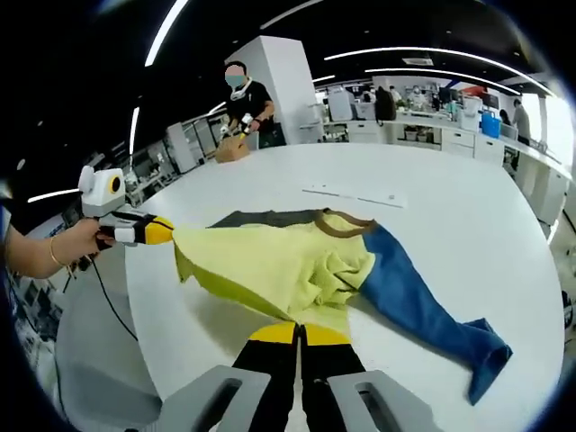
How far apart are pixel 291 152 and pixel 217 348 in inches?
40.40

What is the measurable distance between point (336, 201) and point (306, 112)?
252.4 centimetres

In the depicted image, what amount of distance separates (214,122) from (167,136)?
1.52 meters

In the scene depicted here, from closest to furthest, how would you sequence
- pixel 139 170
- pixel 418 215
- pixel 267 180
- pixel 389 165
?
pixel 418 215 → pixel 389 165 → pixel 267 180 → pixel 139 170

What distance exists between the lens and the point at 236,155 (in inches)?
49.84

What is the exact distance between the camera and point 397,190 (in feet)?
1.47

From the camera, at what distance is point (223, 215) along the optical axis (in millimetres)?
560

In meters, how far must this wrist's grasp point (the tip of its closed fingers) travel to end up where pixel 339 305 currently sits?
0.13

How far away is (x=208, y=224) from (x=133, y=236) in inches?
13.83

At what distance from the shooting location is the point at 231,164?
1210 mm

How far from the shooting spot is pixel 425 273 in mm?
242

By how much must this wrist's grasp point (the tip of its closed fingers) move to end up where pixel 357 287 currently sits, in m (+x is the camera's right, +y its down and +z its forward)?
(0.075, 0.021, 0.123)

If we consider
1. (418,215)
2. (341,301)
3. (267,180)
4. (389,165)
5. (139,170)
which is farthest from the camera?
(139,170)

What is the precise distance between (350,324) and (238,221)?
0.39 metres

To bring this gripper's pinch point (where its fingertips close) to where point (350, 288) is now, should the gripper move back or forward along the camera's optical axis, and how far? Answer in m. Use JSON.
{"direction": "forward", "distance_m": 0.127}

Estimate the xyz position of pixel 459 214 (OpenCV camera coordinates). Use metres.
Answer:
(0.368, -0.042, 0.311)

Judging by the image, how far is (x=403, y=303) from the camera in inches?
8.27

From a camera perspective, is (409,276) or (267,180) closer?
(409,276)

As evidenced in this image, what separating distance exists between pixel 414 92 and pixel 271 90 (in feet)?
13.14

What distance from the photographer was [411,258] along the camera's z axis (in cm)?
27.2

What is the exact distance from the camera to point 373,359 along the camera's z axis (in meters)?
0.17

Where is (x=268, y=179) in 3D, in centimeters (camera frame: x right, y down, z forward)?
(-10.7, -21.0, 71.8)

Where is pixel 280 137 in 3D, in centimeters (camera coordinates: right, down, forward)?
(-23.4, -143.6, 258.3)

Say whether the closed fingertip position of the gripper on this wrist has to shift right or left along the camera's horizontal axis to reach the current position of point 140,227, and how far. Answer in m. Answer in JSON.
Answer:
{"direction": "left", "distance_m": 0.221}

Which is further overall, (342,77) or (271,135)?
(342,77)

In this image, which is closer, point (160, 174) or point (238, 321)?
point (238, 321)

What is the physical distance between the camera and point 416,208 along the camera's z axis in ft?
1.22
